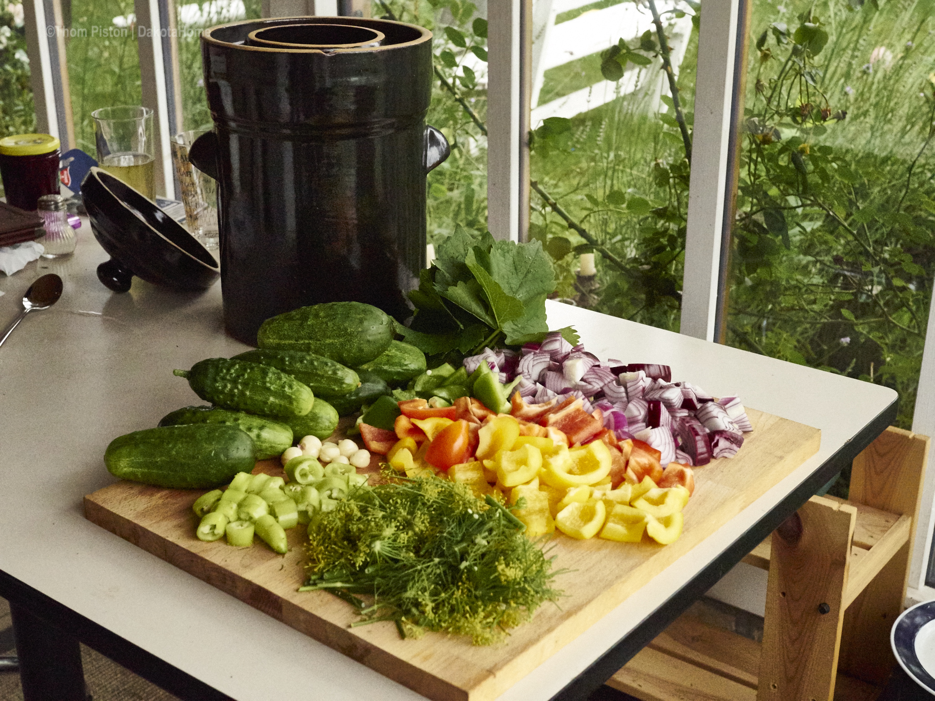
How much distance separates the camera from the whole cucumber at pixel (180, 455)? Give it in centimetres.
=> 134.5 centimetres
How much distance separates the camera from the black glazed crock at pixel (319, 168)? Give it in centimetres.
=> 156.7 centimetres
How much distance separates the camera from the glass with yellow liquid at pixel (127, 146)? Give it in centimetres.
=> 207.3 centimetres
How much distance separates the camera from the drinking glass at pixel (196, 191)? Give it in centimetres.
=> 202.4 centimetres
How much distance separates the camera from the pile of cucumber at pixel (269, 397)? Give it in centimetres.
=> 141.7 centimetres
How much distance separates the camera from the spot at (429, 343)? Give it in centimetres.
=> 158.3 centimetres
